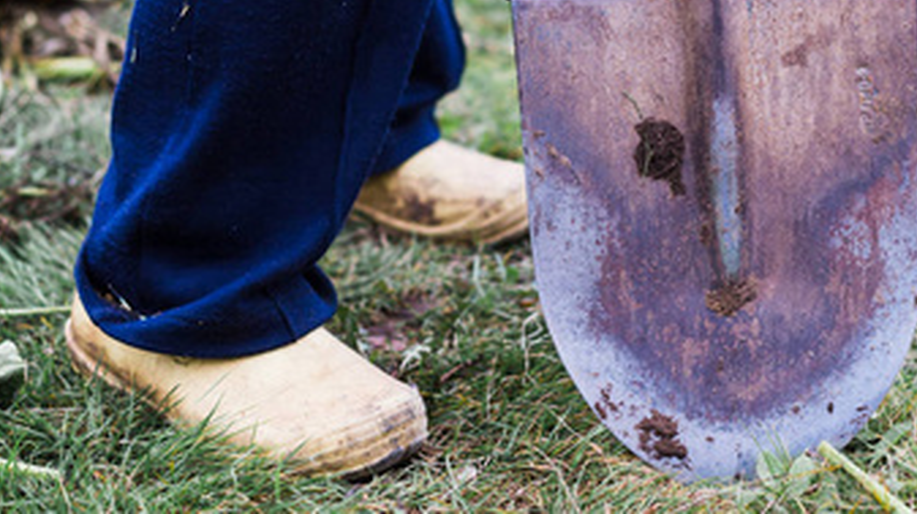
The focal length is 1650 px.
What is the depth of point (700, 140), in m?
0.93
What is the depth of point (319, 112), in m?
0.89
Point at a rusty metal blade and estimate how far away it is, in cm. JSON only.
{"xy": [725, 186], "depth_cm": 92.4}
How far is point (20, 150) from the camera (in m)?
1.23
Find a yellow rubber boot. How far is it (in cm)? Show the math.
Location: (270, 398)
Edges: (69, 349), (425, 433)
Span in pixels = sqrt((425 - 69)^2 + (433 - 349)^2) = 366 px
True span: about 20.2 cm
Depth = focal length * true span / span in pixels = 1650 * 20.2 / 366 = 91.1 cm
